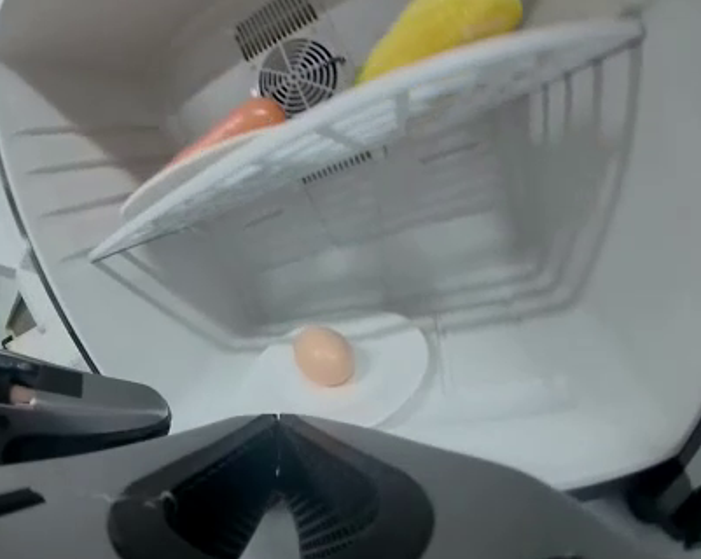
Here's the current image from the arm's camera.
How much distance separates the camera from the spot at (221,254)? Somewhere near 308 mm.
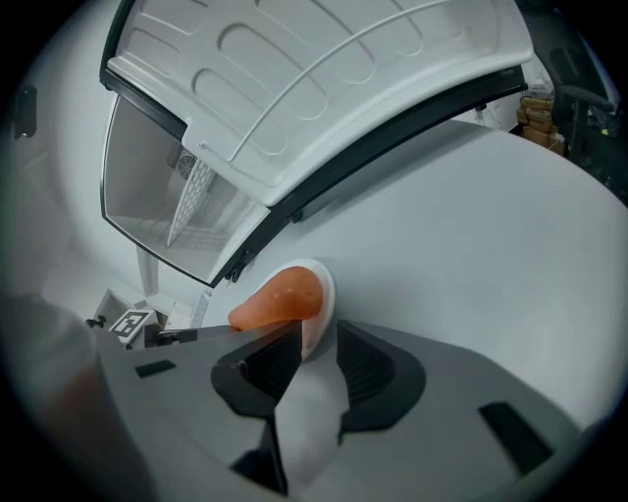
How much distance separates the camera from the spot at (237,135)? Somewhere near 140 mm.
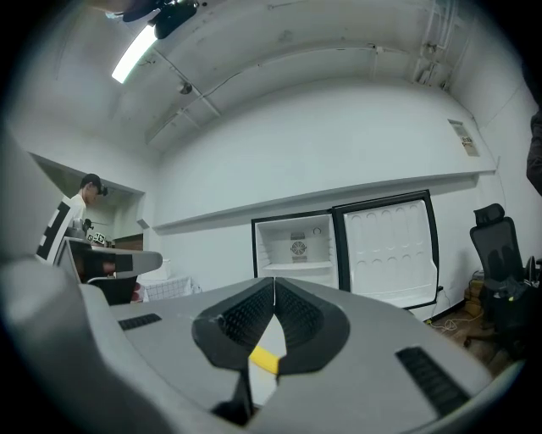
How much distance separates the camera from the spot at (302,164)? Somewhere near 1060 mm.
